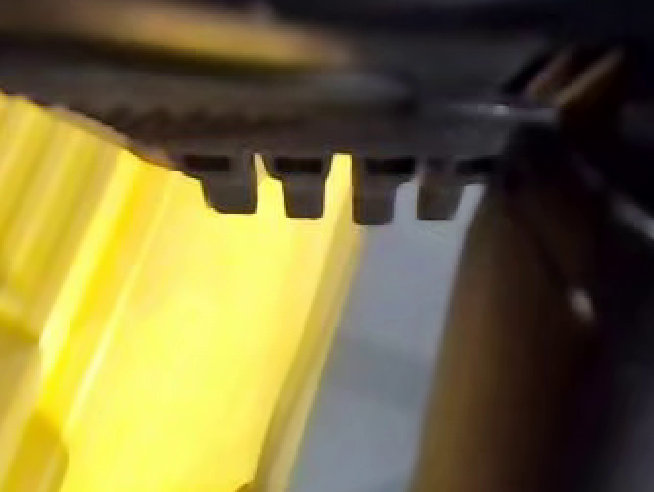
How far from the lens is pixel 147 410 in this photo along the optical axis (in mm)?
182

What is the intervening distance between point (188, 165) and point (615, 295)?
3.36 inches

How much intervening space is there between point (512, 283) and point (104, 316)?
0.111 m

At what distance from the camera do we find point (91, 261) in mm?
134

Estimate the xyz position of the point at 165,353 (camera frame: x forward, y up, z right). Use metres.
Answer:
(0.185, -0.034, -0.051)

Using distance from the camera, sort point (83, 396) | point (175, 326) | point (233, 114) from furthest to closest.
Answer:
point (175, 326) > point (83, 396) > point (233, 114)

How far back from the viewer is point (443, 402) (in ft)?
0.223

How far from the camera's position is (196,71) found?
0.056 meters

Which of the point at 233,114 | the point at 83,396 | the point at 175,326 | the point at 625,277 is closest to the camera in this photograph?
the point at 625,277

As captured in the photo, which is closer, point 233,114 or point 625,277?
point 625,277

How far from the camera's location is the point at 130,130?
72mm

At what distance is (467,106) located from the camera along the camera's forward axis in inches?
2.41

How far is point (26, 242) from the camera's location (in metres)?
0.131

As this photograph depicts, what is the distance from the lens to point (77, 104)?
63 mm

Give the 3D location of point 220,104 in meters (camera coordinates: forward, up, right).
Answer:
(0.063, 0.015, -0.011)

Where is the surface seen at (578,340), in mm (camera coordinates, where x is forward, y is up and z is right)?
(48, -8, 21)

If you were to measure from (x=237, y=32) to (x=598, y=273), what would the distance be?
1.43 inches

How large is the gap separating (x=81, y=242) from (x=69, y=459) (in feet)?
0.171

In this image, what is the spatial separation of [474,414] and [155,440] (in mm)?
161

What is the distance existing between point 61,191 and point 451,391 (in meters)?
0.102

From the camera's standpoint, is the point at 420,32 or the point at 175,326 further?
the point at 175,326

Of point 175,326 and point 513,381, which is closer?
point 513,381

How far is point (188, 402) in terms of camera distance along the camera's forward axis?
8.68 inches
